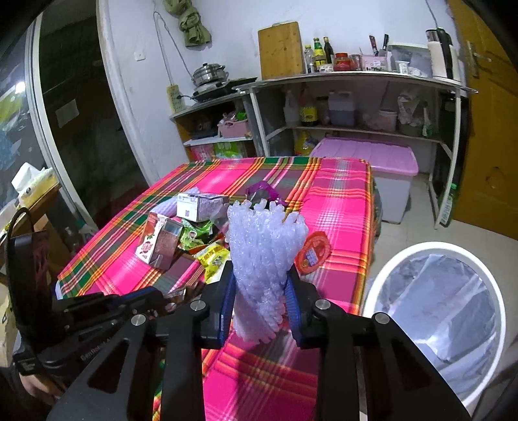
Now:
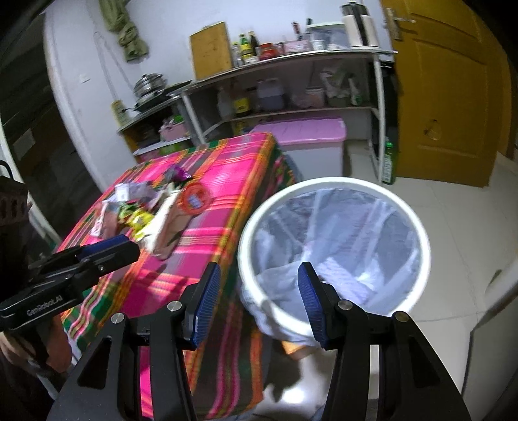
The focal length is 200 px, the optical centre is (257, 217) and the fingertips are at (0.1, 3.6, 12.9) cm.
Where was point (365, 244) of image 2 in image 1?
[447, 313]
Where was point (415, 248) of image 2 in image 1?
[495, 331]
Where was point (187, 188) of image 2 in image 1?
[308, 241]
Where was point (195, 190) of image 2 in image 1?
[316, 243]
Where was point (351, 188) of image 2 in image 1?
[458, 258]
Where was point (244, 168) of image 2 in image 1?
[358, 211]
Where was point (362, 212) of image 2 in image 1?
[457, 283]
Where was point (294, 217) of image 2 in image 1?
[398, 279]
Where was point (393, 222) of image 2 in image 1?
[480, 299]
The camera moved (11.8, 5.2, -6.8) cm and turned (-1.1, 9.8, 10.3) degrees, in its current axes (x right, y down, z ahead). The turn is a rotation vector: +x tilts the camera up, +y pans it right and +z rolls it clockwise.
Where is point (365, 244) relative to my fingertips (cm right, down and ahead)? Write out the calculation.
Match in image 1: (447, 313)
Lens distortion: too large to triangulate
Depth by eye ≈ 31.1 cm
Right of the camera ≈ 18.8 cm
Down from the camera ≈ 4.8 cm
Offset = (right, down, depth) - fingertips = (18.8, 4.8, 31.1) - (0.1, 3.6, 12.9) = (18.7, 1.2, 18.2) cm
Would closing now pinch that exact spot? no
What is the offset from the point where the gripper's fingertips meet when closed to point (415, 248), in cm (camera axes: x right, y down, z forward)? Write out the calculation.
Match in image 1: (495, 331)
Lens distortion: too large to triangulate
Depth by eye ≈ 19.1 cm
Right of the camera ≈ 20.0 cm
Down from the camera ≈ 3.9 cm
Offset = (right, down, depth) - fingertips = (20.0, 3.9, 19.1) - (0.1, 3.6, 12.9) = (19.9, 0.3, 6.2) cm
Would closing now pinch that exact spot? no
